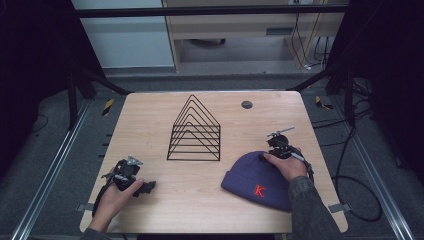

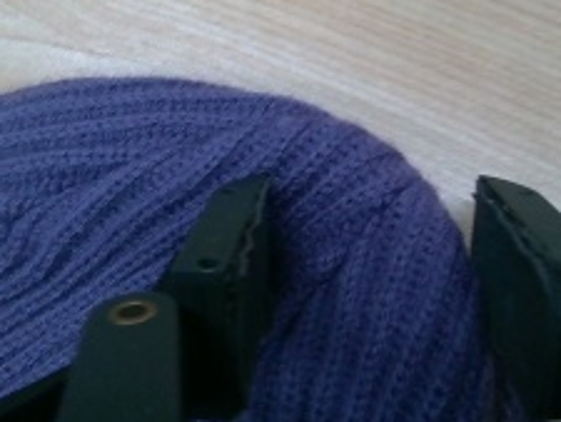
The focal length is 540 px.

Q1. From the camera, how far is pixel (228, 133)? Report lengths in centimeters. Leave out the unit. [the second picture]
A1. 10.5

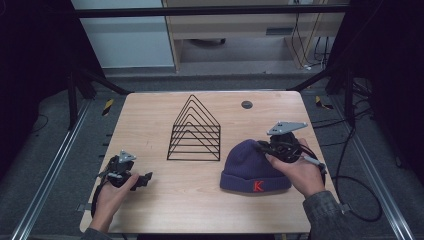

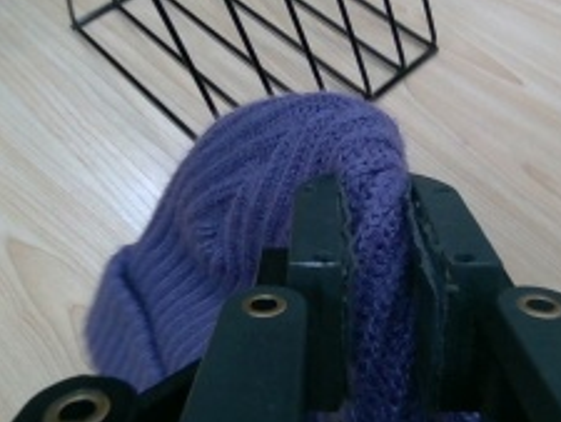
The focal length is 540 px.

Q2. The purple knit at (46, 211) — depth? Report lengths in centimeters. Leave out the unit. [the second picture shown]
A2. 10.9

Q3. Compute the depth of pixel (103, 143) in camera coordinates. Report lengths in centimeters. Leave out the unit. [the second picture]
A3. 11.0

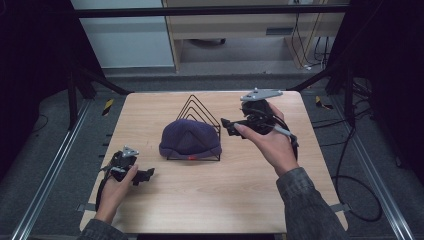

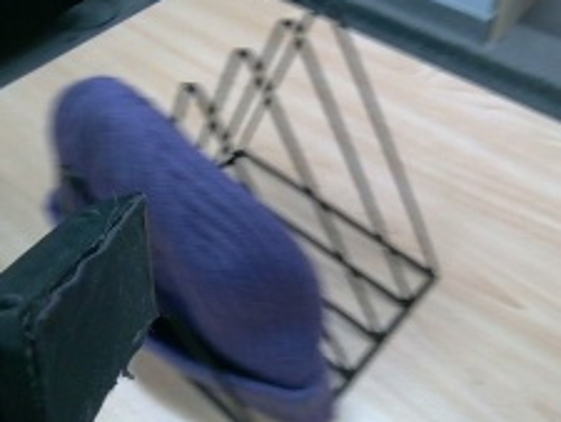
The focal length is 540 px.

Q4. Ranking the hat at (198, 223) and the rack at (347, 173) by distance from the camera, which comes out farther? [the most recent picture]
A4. rack

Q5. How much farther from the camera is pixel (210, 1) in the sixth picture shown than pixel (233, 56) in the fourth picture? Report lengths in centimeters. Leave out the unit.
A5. 25.0

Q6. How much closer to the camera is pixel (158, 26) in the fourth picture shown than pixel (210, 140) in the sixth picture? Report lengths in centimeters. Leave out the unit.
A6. 9.4

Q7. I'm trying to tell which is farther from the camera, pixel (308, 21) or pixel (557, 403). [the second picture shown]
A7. pixel (308, 21)

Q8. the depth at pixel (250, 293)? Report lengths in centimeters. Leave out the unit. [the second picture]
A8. 8.2

